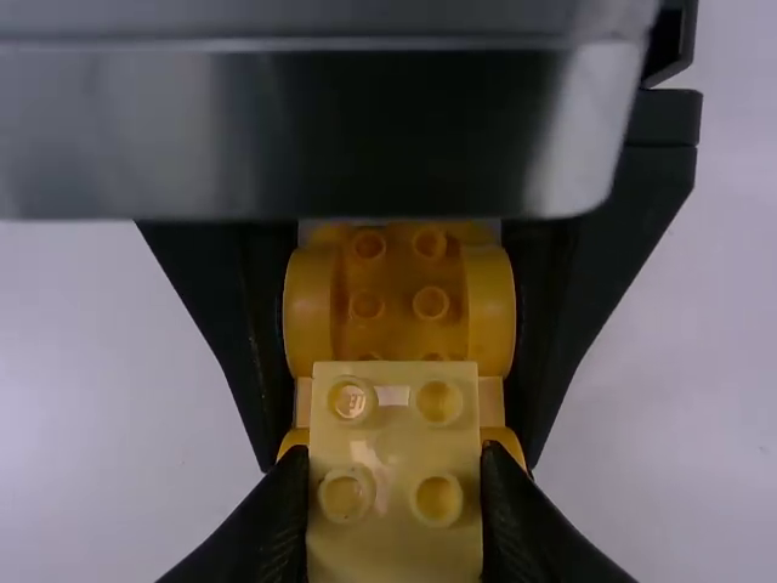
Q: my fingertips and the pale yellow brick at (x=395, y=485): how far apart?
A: 10 mm
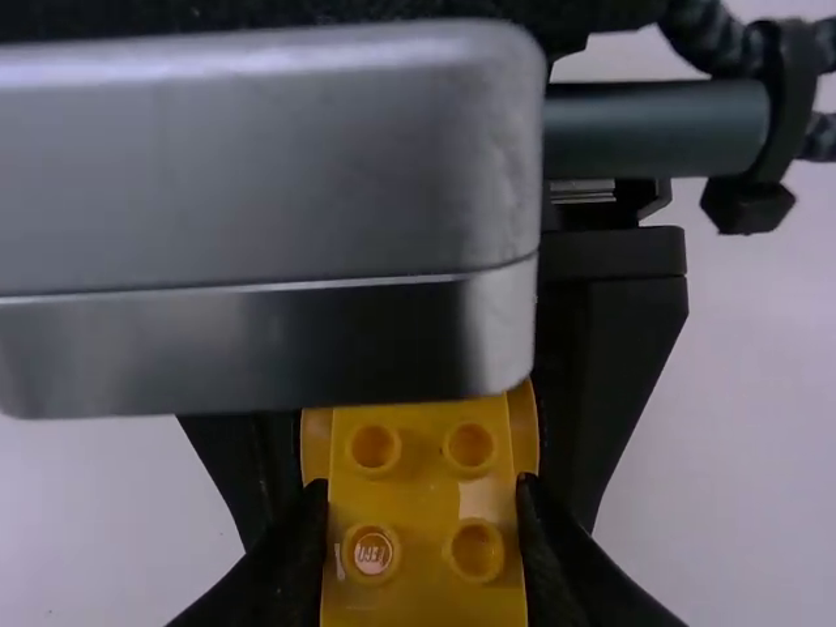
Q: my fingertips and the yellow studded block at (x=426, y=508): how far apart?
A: 11 mm
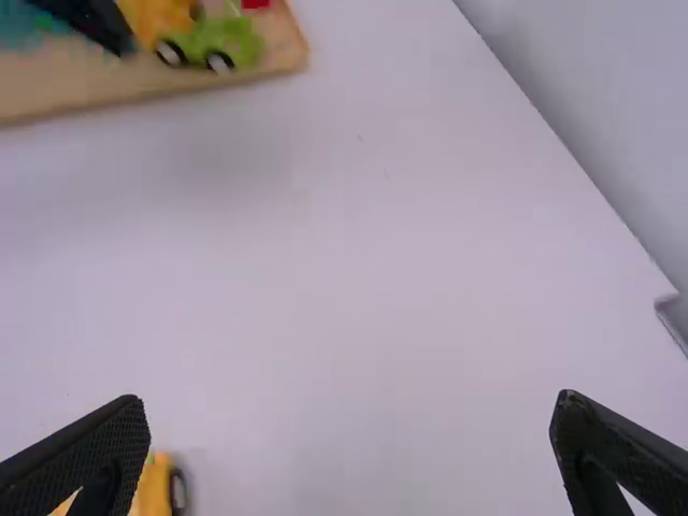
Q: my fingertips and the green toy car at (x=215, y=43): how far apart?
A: 382 mm
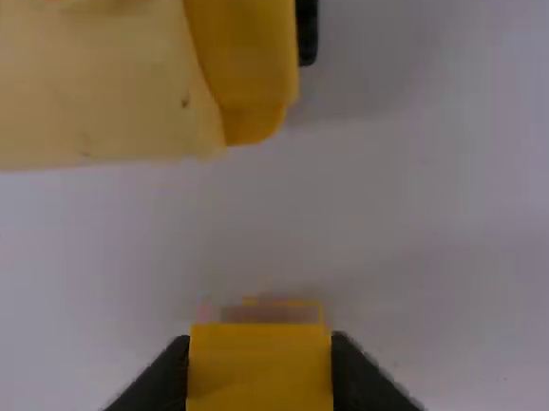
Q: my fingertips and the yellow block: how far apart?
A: 16 mm
